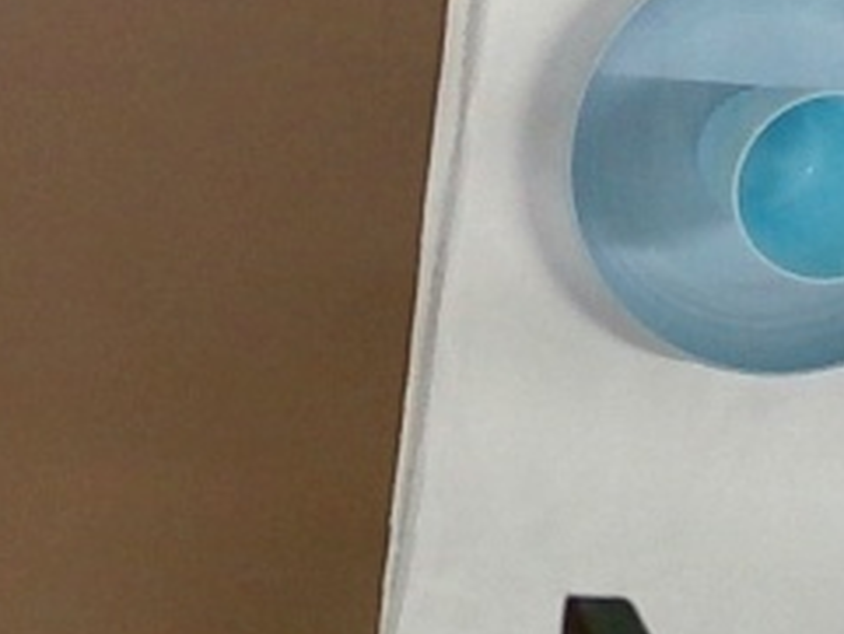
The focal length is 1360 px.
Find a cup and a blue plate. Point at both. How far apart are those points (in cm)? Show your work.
Cup: pixel (821, 173), depth ≈ 56.7 cm
Blue plate: pixel (807, 8), depth ≈ 59.7 cm
Gap in the image plane ≈ 7.3 cm
Depth gap = 59.7 - 56.7 = 3.0 cm
Distance = √(gap in the image plane² + depth gap²) = √(7.3² + 3.0²) = 7.9 cm
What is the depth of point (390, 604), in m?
0.65
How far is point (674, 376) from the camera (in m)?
0.63
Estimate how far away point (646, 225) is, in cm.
61.4
